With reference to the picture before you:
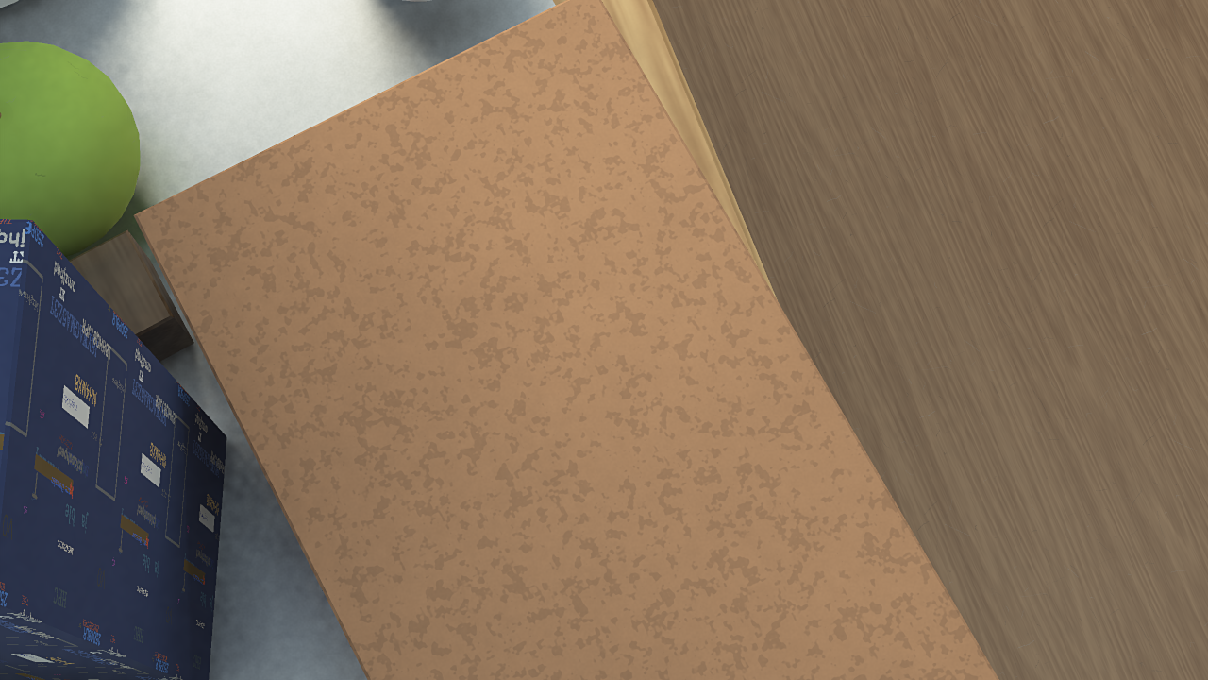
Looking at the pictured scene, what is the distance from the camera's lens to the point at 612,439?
494 millimetres

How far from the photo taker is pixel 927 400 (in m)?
1.474

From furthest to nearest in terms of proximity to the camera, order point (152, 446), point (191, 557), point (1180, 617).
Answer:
point (1180, 617)
point (191, 557)
point (152, 446)

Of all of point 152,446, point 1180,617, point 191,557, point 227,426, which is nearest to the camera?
point 152,446

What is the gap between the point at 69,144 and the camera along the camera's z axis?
53.7 cm

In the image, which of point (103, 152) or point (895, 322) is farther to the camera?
point (895, 322)

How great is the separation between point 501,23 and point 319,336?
149 millimetres

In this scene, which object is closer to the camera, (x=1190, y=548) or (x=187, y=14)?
(x=187, y=14)

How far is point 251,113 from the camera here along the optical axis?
0.597 metres

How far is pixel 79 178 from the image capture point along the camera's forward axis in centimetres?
54.0

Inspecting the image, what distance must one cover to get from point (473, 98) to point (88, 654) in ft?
0.573

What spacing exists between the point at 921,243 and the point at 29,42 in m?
1.036

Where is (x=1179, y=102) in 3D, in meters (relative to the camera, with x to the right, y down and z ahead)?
(0.456, -0.188, 1.536)

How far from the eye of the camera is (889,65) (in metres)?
1.544

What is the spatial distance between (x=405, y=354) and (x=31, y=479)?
13.8 centimetres

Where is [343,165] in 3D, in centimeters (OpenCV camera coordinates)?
(-6.9, -4.6, 51.3)

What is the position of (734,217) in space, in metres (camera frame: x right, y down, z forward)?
(0.040, -0.037, 0.589)

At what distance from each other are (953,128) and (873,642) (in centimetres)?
109.7

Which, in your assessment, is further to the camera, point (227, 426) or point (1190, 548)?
point (1190, 548)

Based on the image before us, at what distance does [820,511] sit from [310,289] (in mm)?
143

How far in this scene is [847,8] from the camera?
155.6 cm

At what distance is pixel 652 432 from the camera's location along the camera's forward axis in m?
0.495

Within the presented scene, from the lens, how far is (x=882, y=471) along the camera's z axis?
4.791ft
